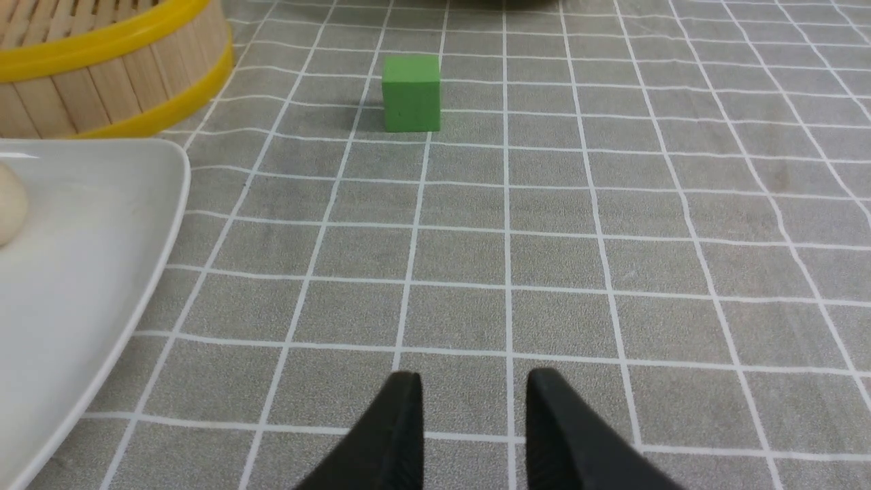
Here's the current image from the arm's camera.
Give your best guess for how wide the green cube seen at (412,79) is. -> 3.4 cm.
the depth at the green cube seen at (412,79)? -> 36.5 cm.
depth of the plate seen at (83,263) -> 29.5 cm.
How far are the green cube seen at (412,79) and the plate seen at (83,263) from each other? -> 19.9 cm.
